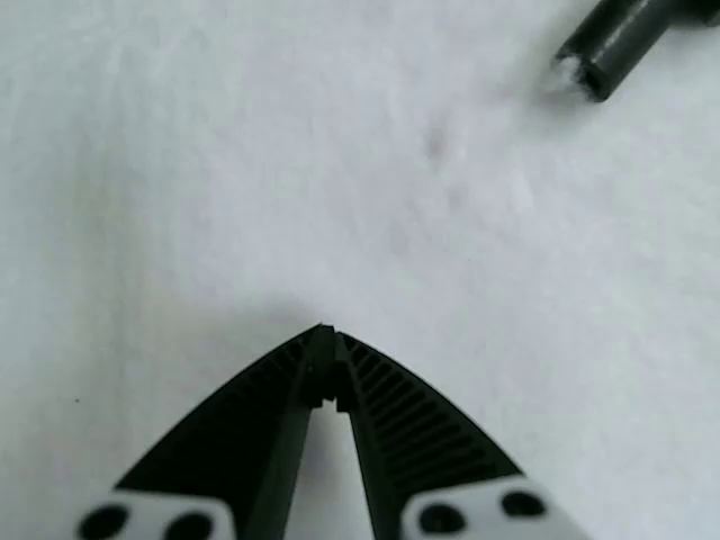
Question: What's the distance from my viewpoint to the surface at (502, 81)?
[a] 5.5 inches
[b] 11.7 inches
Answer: a

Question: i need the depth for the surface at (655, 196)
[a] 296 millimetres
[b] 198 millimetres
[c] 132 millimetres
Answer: c

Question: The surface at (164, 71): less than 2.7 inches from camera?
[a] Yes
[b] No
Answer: b

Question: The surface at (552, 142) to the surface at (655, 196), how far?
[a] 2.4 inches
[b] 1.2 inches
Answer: b

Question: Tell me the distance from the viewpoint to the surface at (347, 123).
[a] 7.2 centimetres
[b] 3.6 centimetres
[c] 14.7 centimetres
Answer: c

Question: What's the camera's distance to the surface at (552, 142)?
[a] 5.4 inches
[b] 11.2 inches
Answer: a

